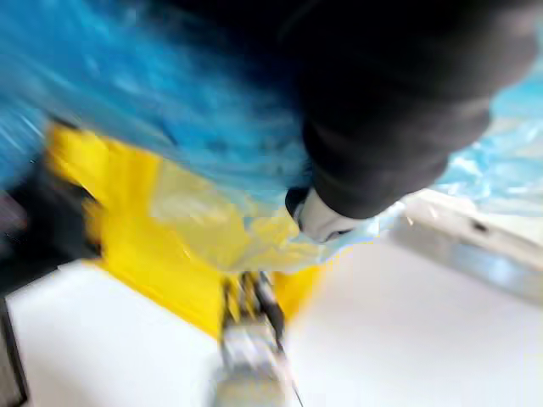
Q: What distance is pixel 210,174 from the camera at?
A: Around 4.2 inches.
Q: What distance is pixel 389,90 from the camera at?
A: Around 1.9 inches.
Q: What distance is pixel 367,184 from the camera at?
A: Around 2.6 inches.
